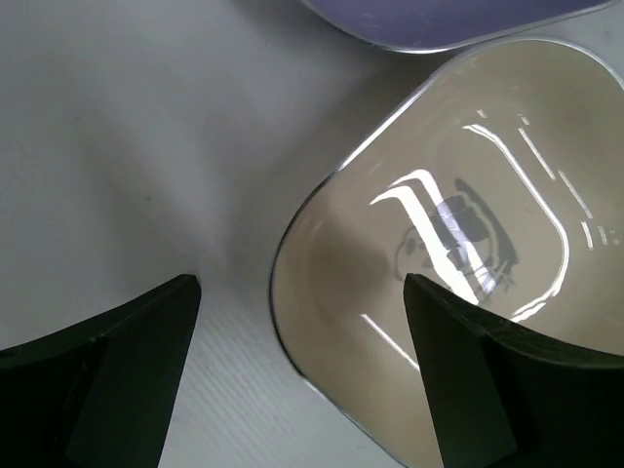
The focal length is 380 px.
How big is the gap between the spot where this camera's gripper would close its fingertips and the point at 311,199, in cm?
3.2

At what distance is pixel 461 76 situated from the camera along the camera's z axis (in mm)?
148

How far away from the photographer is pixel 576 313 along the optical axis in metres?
0.18

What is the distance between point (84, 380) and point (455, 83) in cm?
15.4

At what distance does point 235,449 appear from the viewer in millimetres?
171

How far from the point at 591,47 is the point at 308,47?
116 millimetres

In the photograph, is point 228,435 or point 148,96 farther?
point 228,435

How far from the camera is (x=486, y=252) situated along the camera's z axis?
0.17 meters

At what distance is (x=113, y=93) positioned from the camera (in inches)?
5.18

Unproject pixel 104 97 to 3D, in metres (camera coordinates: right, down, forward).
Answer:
(-0.073, -0.050, 0.132)

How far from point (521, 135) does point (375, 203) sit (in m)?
0.07

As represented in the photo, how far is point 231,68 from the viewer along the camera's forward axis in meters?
0.14

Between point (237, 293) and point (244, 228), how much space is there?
27 mm

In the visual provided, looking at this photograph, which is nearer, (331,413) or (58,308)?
(58,308)

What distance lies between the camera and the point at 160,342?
11.4cm

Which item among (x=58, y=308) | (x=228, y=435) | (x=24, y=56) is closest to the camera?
(x=24, y=56)

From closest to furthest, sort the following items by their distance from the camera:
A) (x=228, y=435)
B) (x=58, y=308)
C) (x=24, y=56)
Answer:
1. (x=24, y=56)
2. (x=58, y=308)
3. (x=228, y=435)

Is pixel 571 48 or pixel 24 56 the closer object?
pixel 24 56

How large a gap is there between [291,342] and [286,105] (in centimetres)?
9.6

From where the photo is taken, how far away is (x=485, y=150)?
15.7 centimetres

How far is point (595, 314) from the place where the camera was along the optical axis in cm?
18.4

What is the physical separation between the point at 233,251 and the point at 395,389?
0.10 m

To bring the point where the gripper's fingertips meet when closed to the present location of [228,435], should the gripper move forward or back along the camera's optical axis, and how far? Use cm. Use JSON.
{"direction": "forward", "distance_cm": 2.0}

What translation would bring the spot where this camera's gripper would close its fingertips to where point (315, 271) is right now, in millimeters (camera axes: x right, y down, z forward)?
(6, -3, 8)

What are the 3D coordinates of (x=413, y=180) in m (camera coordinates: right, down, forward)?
(0.040, -0.024, 0.155)

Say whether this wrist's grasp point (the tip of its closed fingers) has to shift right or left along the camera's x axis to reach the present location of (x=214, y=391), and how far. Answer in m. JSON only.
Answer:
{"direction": "left", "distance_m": 0.037}

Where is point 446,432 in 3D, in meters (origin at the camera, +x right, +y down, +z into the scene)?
(0.037, 0.054, 0.107)
